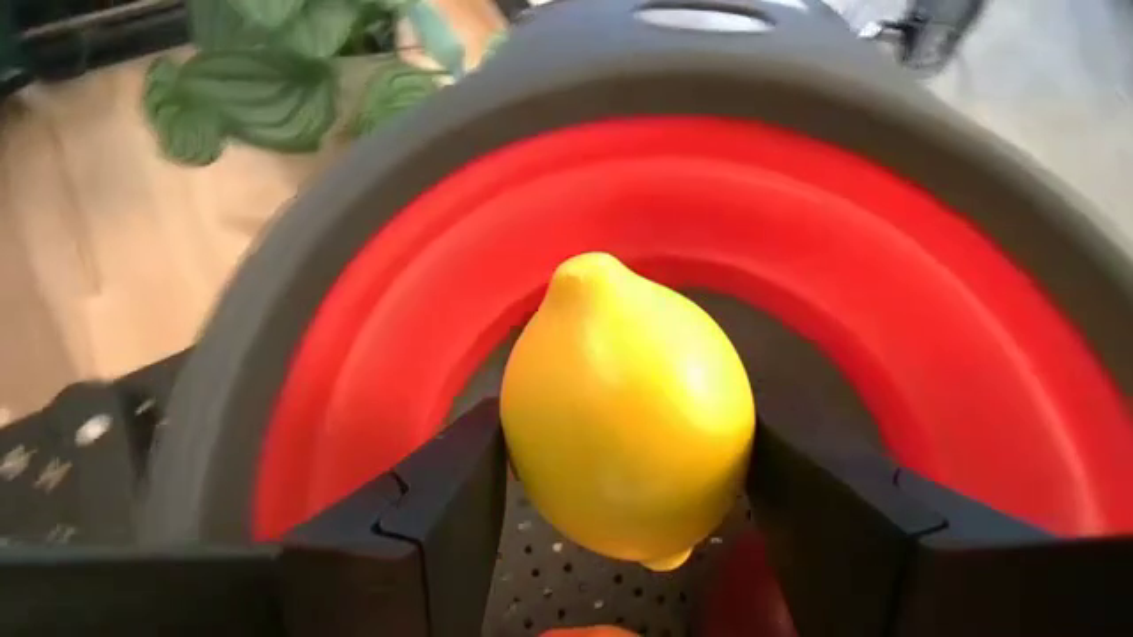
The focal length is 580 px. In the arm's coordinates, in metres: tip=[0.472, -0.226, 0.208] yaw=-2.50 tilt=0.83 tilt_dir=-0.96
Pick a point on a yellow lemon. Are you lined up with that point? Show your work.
Yellow lemon: pixel (627, 404)
Going straight down, the gripper lands at: (633, 415)
Error right in the image ~ -0.003 m
Error up in the image ~ -0.006 m
Image right, in the arm's axes = (cos(yaw), sin(yaw)) = (cos(-2.50), sin(-2.50)) = (-0.801, -0.598)
Image up, in the arm's axes = (-sin(yaw), cos(yaw)) = (0.598, -0.801)
Move = error right * image right + error up * image up = -0.003 * (-0.801, -0.598) + (-0.006) * (0.598, -0.801) = (-0.001, 0.007) m
Goal = tip + move = (0.472, -0.226) + (-0.001, 0.007) = (0.471, -0.219) m
Distance to move = sqrt((-0.001)**2 + 0.007**2) = 0.007 m
Lined up (within 0.02 m)? 0.007 < 0.02, so yes
